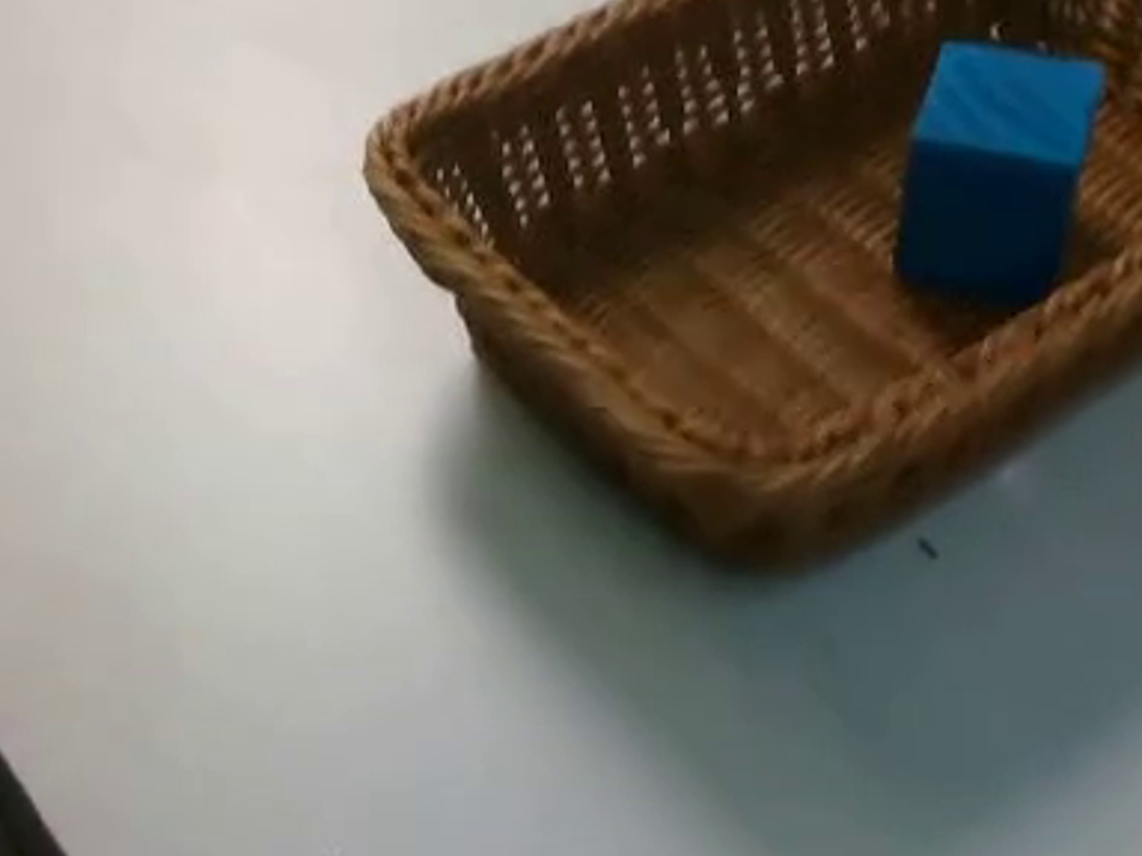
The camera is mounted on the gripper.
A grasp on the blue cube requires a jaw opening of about 1.9 inches.
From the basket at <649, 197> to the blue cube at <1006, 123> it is 4.7 inches.
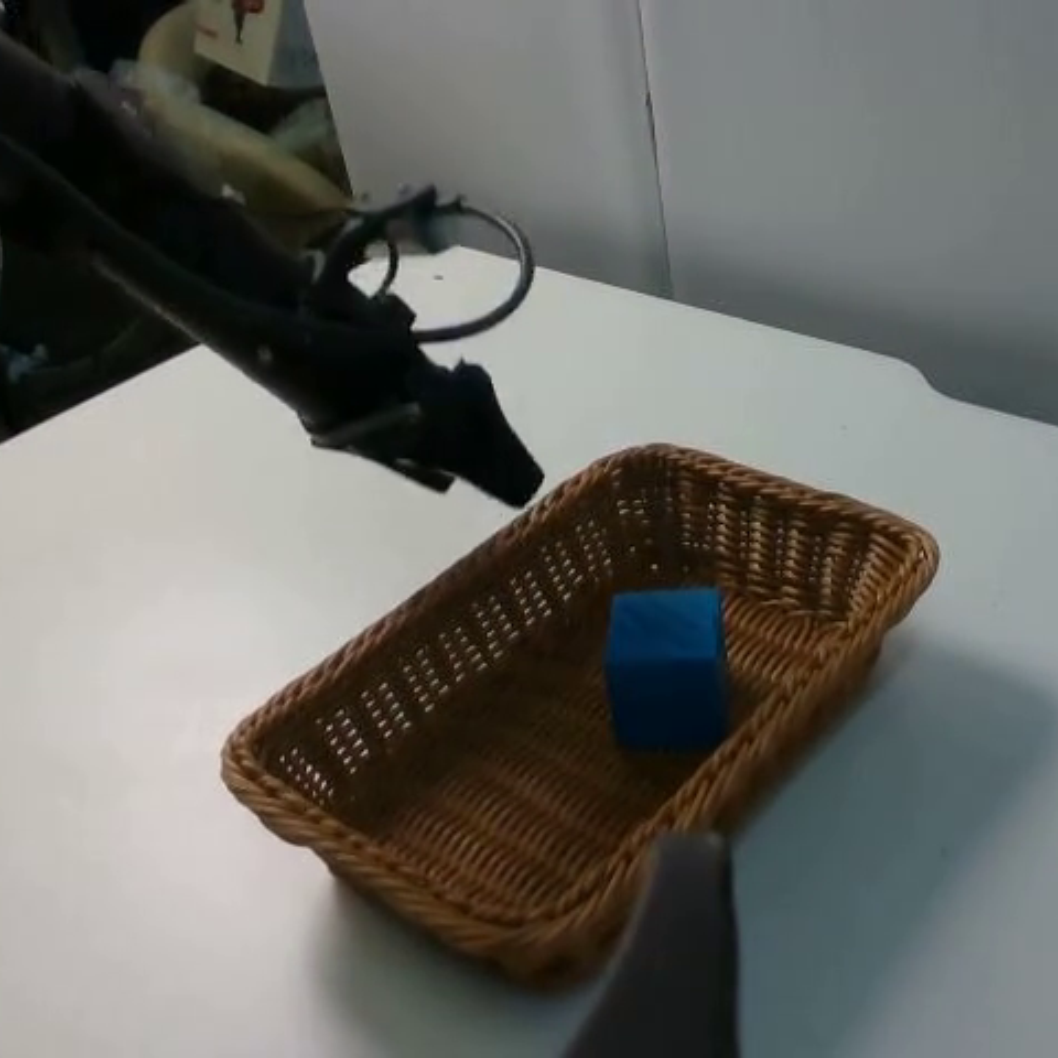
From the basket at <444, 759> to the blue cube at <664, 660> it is 4.7 inches.
